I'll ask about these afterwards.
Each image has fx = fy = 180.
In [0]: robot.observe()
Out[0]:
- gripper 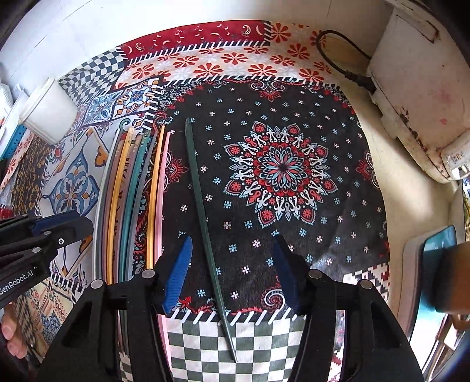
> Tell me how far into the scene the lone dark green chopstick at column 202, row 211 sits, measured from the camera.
About 145 mm
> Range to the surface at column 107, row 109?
About 189 mm
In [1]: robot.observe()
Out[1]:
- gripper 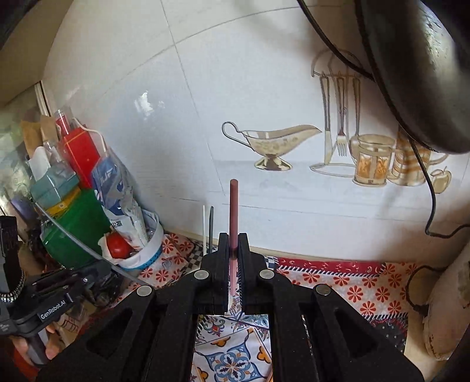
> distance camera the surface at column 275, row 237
About 355 mm
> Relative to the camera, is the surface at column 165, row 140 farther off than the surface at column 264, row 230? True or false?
False
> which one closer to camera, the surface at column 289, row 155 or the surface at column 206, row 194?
The surface at column 289, row 155
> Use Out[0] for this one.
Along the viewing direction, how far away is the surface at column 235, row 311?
About 122 mm
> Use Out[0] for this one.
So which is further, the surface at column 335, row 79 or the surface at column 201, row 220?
The surface at column 335, row 79
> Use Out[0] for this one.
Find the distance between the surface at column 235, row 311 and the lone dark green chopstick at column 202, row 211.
About 86 mm
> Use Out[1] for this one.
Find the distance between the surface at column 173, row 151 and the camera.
About 318 mm
